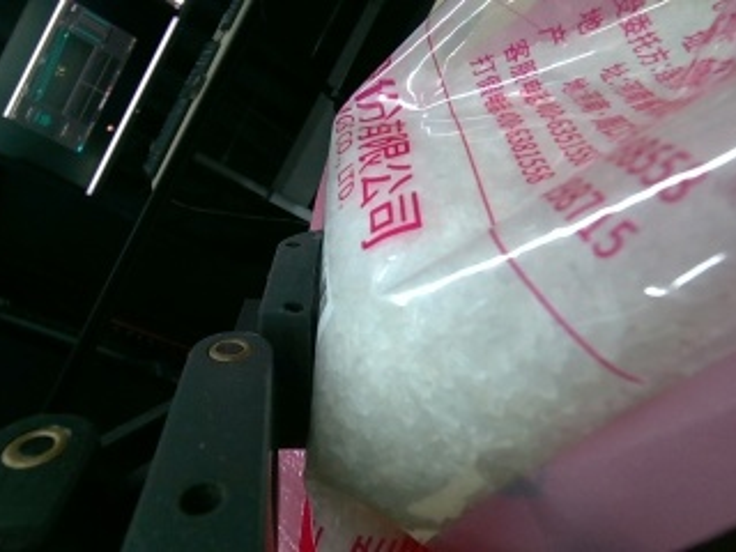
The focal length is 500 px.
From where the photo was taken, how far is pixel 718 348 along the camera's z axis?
2.47 inches

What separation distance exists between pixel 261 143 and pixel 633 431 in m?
1.739

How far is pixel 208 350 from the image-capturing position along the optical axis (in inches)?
3.15

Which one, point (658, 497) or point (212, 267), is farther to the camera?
point (212, 267)

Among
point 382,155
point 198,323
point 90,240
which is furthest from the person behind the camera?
point 198,323

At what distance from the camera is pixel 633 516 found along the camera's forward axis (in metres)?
0.067

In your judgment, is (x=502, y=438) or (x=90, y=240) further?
(x=90, y=240)

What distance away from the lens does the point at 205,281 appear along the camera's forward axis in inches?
66.51

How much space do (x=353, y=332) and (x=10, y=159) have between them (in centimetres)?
161.6

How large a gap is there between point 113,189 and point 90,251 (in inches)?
8.48

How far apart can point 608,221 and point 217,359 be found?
60 millimetres

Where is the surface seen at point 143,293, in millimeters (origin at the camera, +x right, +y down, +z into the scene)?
(-775, 59, 1691)

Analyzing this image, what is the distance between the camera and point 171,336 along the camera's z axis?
181.8 cm

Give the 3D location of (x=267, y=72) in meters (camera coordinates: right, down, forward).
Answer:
(-0.341, -0.690, 1.678)

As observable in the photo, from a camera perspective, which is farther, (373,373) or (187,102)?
(187,102)

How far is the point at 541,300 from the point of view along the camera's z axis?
67 mm

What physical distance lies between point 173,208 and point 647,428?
1.787m

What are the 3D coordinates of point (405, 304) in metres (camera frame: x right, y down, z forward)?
(0.006, 0.004, 0.075)

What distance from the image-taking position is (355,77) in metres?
1.137

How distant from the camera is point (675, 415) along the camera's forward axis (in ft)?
0.212

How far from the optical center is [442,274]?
0.243 ft

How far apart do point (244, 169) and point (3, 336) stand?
0.818 meters

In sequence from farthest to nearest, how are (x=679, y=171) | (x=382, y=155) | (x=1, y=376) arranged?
(x=1, y=376) > (x=382, y=155) > (x=679, y=171)
